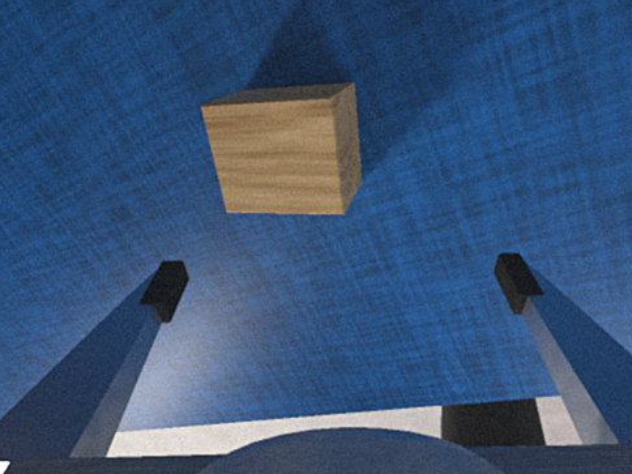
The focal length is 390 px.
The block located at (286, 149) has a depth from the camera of 138 mm.
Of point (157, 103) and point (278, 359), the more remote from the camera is point (278, 359).
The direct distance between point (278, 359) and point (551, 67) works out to 211 mm.
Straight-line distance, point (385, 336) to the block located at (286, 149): 125 mm.
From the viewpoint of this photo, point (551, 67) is 130 mm away.
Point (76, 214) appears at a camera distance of 240 mm.
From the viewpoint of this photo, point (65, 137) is 213 mm away.
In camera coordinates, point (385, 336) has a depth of 214 mm.
